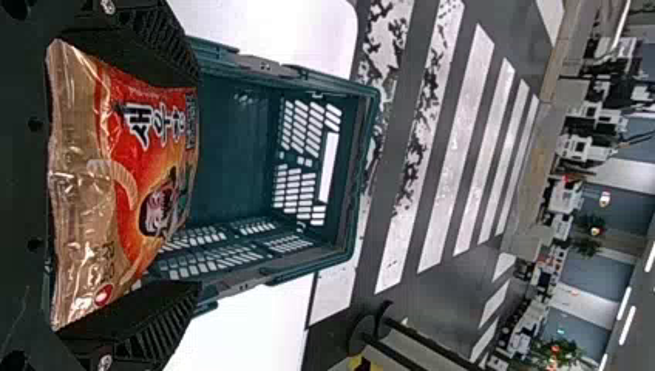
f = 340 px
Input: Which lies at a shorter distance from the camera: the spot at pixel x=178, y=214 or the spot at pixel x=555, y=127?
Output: spot at pixel x=178, y=214
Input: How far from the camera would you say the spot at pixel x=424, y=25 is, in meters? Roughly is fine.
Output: 2.2
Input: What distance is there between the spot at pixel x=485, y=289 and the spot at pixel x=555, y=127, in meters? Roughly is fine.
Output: 3.4
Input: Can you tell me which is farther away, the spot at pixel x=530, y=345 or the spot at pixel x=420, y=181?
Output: spot at pixel x=530, y=345
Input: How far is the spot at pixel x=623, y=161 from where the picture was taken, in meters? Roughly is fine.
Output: 11.4
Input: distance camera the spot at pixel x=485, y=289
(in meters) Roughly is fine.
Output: 5.8
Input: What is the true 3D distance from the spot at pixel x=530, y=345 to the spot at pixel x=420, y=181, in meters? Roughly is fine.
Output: 8.7
